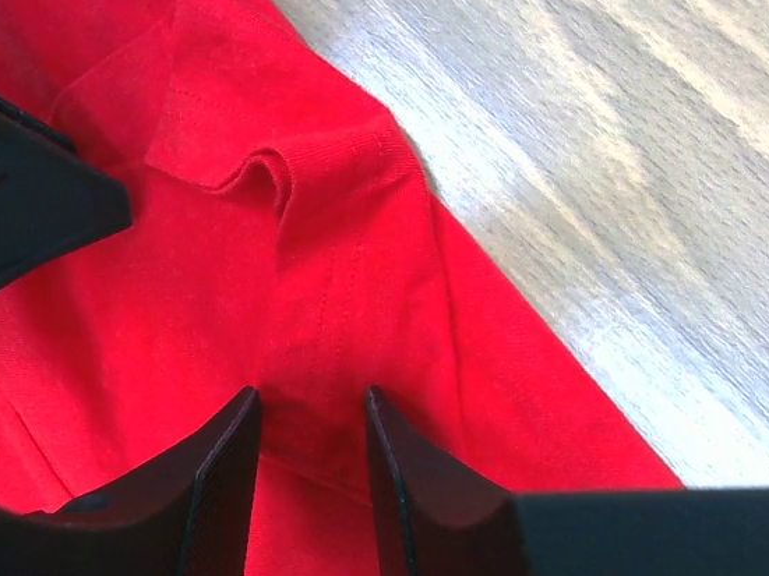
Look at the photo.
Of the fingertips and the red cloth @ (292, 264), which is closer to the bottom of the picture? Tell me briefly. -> The fingertips are closer to the bottom edge than the red cloth @ (292, 264).
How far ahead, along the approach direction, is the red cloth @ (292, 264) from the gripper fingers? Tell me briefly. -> Looking down the gripper's axis, the fingertips are behind the red cloth @ (292, 264) by 2.4 centimetres.
